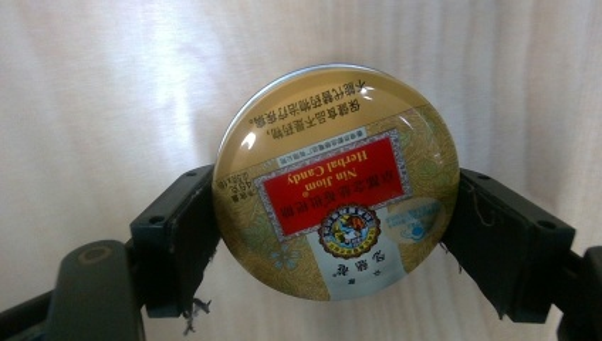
From the camera's point of view, is the spot at <220, 299> or the spot at <413, 24> farther away?
Answer: spot at <220, 299>
From the camera's point of view, is the spot at <514, 230> or the spot at <411, 44> farther away?
Answer: spot at <411, 44>
How far from the camera would you say the spot at <199, 108> is? [cm]
Answer: 10.3
Guess how far the spot at <344, 30> is from the lens. [cm]
Answer: 9.7
Need depth of the spot at <74, 20> from the camera. [cm]
Answer: 9.2
